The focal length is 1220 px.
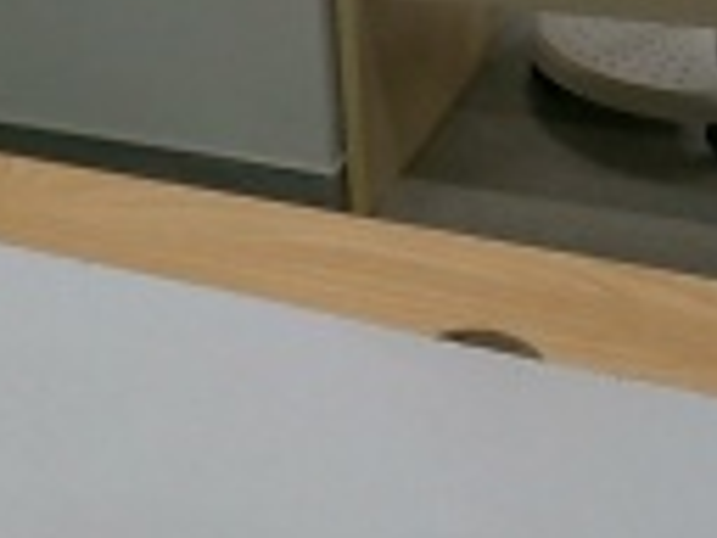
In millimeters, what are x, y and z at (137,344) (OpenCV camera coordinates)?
(-75, 26, 412)

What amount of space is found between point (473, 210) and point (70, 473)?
1356 millimetres

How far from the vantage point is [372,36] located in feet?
5.15

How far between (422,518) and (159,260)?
20.0cm

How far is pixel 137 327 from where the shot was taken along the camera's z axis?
42.1 centimetres

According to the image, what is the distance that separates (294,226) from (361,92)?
1.08m

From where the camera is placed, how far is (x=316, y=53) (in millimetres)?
1540

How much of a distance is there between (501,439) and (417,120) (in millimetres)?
1449

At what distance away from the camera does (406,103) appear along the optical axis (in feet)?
5.70

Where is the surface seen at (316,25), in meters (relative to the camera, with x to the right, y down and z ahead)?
(-0.051, -0.297, 1.519)

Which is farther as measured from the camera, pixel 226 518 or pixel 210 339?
pixel 210 339

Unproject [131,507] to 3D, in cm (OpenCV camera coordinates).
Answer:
(-6.5, 6.8, 34.4)

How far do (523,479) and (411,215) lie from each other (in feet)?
4.39

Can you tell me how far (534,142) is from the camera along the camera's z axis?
72.68 inches

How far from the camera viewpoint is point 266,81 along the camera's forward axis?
1.58 meters

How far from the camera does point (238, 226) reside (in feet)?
1.68

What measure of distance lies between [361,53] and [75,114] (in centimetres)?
43.9

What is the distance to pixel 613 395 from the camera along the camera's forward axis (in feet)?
1.24

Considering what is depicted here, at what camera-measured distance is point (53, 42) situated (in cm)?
166.8
